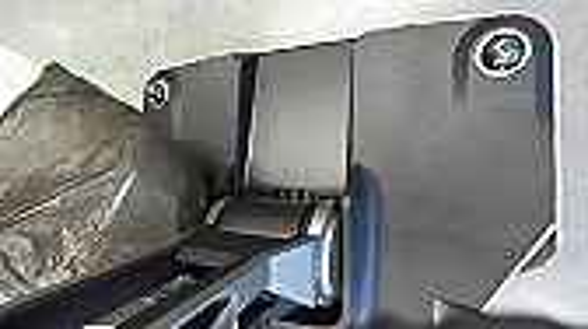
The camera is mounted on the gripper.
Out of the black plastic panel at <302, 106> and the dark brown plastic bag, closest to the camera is the dark brown plastic bag.
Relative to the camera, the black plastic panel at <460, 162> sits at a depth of 0.377 meters.
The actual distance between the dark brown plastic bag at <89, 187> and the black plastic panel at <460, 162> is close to 0.412 meters.
